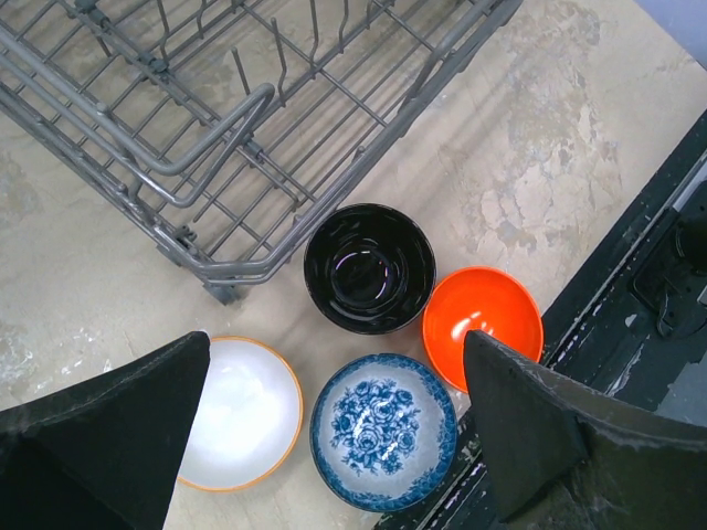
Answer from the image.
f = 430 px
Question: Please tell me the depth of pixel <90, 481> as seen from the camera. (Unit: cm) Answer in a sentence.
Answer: The estimated depth of pixel <90, 481> from the camera is 8.1cm.

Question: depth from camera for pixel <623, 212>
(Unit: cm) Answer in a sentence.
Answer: From the viewpoint of this photo, pixel <623, 212> is 49.9cm away.

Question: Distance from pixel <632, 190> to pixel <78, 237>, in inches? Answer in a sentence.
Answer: Pixel <78, 237> and pixel <632, 190> are 23.3in apart.

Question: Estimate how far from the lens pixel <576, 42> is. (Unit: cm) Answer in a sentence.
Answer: Pixel <576, 42> lies at roughly 54.4cm from the camera.

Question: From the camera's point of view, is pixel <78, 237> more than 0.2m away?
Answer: yes

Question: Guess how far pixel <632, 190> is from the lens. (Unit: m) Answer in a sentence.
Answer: Pixel <632, 190> has a depth from the camera of 0.509m.

